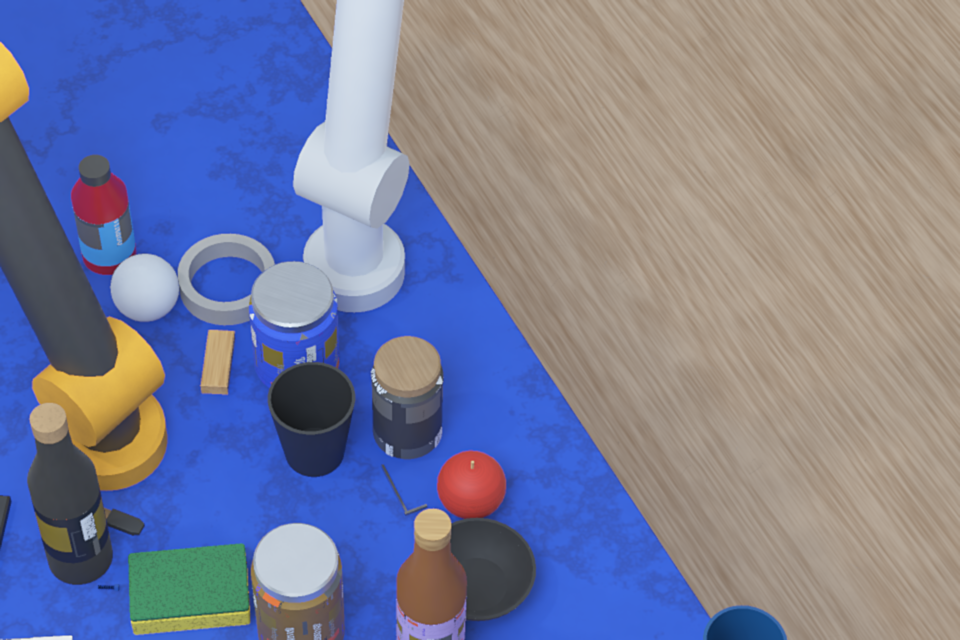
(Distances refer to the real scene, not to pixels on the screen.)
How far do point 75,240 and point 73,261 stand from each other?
0.333 metres

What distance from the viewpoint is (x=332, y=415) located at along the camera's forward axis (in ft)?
6.909

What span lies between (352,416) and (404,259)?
0.181 metres

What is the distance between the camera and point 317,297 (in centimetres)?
207.8

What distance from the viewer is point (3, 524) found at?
2044 mm

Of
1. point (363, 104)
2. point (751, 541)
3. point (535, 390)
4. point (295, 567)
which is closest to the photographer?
point (295, 567)

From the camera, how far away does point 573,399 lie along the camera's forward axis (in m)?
2.970

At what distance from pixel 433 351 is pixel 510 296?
3.389 feet

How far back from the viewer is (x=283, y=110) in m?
2.370

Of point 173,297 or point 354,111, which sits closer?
point 354,111

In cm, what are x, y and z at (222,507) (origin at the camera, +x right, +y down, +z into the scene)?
(-24.2, 17.6, 207.6)

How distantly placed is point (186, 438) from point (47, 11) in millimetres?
594

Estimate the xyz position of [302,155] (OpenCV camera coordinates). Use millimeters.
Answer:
(-168, -155, 2089)

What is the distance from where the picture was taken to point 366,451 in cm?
211.7

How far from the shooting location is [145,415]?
82.38 inches

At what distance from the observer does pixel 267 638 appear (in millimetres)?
1947

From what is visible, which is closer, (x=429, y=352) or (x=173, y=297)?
(x=429, y=352)
